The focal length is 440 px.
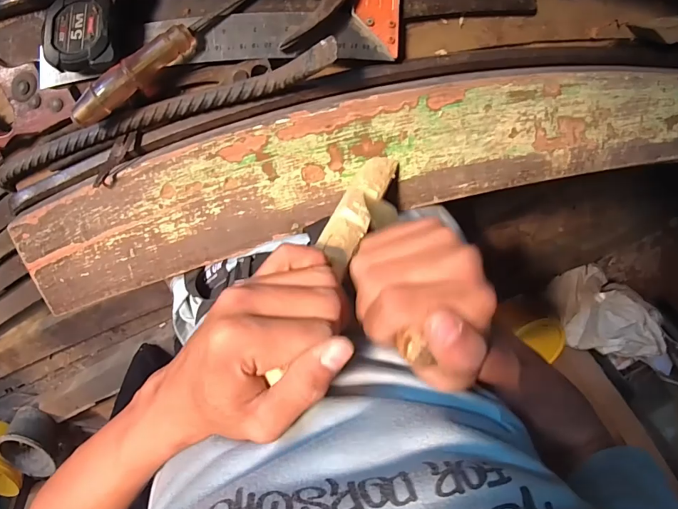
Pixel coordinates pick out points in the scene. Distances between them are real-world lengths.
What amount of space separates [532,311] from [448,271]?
1.463 meters

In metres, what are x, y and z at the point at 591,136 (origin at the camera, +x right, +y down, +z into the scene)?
(0.249, -0.126, 0.378)

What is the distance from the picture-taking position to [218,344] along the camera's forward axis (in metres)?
0.186

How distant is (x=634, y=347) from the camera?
1288 mm

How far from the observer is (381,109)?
0.340m

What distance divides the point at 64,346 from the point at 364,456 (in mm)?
1631

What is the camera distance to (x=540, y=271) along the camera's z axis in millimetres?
1476

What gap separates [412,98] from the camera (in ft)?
1.117

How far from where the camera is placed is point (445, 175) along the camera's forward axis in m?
0.376

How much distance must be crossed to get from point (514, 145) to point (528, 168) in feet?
0.098

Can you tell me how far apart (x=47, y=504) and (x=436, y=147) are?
43.8cm

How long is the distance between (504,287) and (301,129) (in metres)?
1.297

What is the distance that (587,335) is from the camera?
4.693ft

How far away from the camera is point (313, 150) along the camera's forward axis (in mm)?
347

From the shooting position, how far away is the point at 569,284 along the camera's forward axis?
58.27 inches

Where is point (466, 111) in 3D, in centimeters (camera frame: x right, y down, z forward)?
(10.7, -12.4, 35.1)

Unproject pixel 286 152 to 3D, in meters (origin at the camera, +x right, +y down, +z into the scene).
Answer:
(-0.042, -0.082, 0.344)

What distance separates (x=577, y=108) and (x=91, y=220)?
1.480 feet
